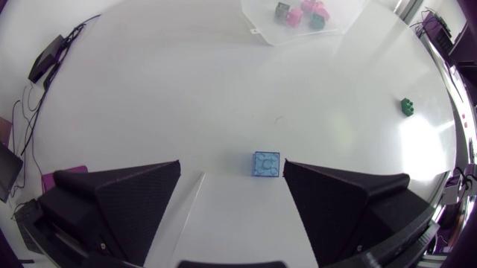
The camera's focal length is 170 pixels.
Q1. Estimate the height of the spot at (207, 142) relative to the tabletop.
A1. 0 mm

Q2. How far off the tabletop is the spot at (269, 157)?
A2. 21 mm

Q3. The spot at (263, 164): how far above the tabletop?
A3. 21 mm

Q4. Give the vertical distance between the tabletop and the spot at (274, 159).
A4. 22 mm

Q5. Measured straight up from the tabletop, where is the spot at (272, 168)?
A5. 21 mm

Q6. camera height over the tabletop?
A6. 225 mm

